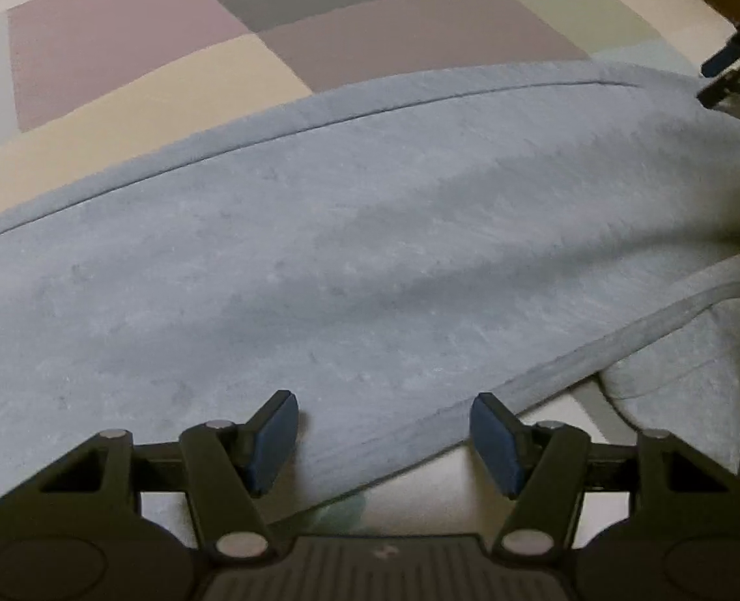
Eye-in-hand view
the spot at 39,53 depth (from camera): 0.273 m
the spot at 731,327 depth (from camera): 0.183 m
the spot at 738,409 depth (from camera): 0.171 m
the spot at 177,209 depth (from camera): 0.216 m
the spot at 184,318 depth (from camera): 0.192 m
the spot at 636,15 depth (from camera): 0.410 m
